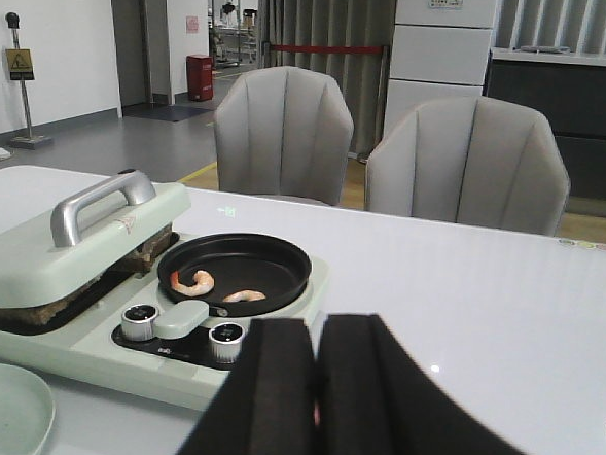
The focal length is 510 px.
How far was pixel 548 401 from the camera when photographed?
493mm

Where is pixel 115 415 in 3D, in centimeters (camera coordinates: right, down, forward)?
(-16.3, 16.4, 45.0)

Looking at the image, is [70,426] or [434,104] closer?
[70,426]

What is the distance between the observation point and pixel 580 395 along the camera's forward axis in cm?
50.3

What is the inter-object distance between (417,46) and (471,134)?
198.2 cm

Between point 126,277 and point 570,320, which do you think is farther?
point 570,320

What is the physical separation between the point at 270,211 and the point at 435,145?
600mm

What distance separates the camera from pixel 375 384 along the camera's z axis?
0.090 meters

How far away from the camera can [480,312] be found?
0.637 meters

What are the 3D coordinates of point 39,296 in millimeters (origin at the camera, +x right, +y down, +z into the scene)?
(-221, 58, 431)

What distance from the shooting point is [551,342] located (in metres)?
0.585

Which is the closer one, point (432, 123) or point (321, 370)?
point (321, 370)

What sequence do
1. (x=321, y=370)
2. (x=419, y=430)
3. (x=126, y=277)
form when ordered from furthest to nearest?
(x=126, y=277) > (x=321, y=370) > (x=419, y=430)

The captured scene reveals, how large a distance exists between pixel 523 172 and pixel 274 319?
1251 mm

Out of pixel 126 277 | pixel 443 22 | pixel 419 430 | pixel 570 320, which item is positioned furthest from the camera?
pixel 443 22

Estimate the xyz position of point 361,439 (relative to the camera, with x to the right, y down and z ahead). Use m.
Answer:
(0.009, 0.032, 0.078)

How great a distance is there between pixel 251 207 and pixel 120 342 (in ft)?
1.690

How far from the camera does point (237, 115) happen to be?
1773 millimetres

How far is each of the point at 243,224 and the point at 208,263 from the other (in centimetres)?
26.7

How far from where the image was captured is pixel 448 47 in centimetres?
301.4

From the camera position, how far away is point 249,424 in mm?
77

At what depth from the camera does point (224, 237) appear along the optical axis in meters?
0.620

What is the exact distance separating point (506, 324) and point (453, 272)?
0.135 meters
